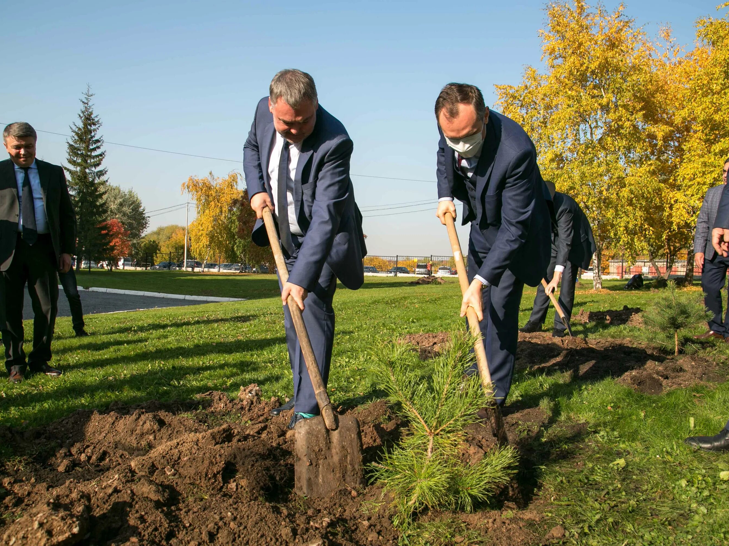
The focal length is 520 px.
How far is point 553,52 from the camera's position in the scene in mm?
22196

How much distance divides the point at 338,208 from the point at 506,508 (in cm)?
176

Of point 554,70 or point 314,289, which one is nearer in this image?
point 314,289

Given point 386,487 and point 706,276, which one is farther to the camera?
point 706,276

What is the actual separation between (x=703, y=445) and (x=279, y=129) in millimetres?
3003

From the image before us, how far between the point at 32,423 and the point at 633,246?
21688mm

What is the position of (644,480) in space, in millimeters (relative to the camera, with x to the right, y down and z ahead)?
(1426, 1058, 2672)

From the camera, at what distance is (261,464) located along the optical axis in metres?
2.53

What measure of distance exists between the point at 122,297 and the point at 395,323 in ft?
43.1

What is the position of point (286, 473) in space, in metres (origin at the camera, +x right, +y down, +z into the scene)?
(-0.39, 0.99, 2.56)

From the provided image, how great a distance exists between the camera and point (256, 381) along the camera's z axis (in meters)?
4.59

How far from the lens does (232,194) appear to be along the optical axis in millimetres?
44570

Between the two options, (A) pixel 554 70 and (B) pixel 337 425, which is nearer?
(B) pixel 337 425

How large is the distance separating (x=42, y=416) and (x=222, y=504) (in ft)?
7.03

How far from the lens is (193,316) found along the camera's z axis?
405 inches

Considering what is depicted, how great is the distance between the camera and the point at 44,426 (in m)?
3.20

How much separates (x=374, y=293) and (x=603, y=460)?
15.2 meters

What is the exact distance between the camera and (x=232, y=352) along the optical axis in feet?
20.3

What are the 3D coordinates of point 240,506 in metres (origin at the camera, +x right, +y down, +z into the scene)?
(-0.53, 1.00, 2.21)

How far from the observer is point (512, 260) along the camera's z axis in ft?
11.3

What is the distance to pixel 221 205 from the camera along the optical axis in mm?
44555

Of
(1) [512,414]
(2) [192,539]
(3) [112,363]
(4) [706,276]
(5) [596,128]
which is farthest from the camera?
(5) [596,128]

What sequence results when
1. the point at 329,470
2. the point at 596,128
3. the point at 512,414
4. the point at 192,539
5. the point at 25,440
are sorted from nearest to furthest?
the point at 192,539 < the point at 329,470 < the point at 25,440 < the point at 512,414 < the point at 596,128
